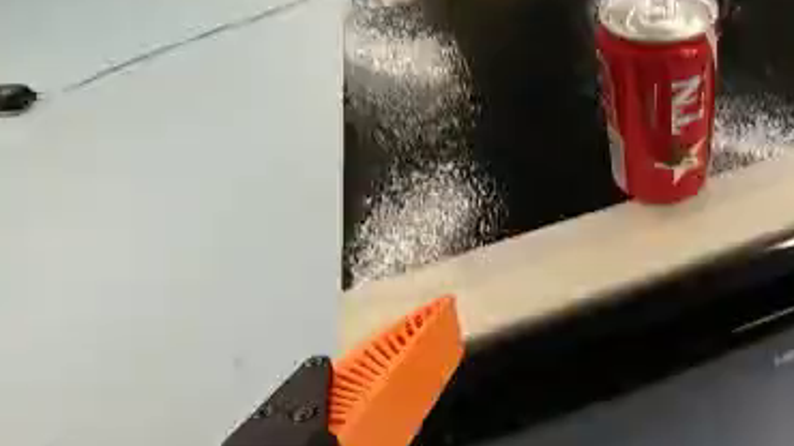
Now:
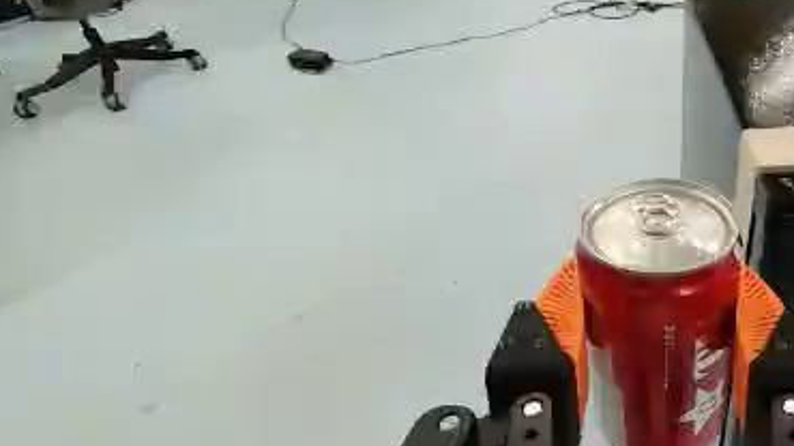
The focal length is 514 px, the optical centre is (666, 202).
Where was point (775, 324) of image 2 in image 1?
moved
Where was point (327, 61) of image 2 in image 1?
[28, 95]
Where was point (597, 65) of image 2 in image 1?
hidden
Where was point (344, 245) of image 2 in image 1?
[81, 349]
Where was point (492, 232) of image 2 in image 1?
[279, 286]
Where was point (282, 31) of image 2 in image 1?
out of view
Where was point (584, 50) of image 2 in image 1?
hidden
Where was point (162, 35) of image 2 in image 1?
out of view
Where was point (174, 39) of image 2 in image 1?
out of view
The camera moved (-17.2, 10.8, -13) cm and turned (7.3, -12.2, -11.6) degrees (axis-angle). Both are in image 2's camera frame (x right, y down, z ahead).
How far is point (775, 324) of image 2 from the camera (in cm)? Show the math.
Match in image 1: it moved, so can't triangulate
Estimated depth ≈ 16.3 cm
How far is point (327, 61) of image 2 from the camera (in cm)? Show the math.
Match in image 1: (28, 95)
Lens distortion: too large to triangulate
Estimated depth ≈ 221.9 cm
